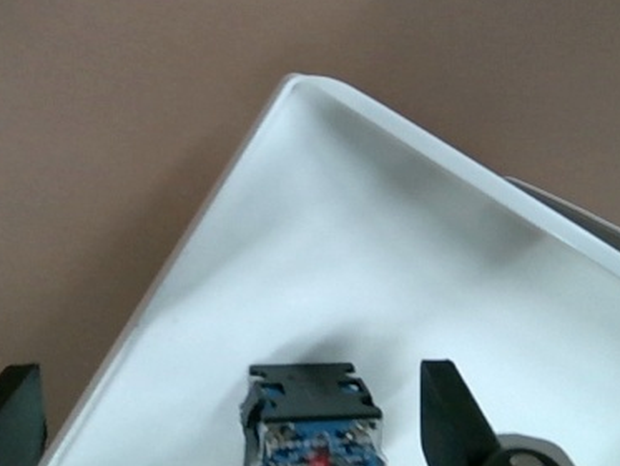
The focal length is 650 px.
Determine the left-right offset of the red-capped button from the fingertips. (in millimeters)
23 right
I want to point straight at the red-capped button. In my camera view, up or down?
down
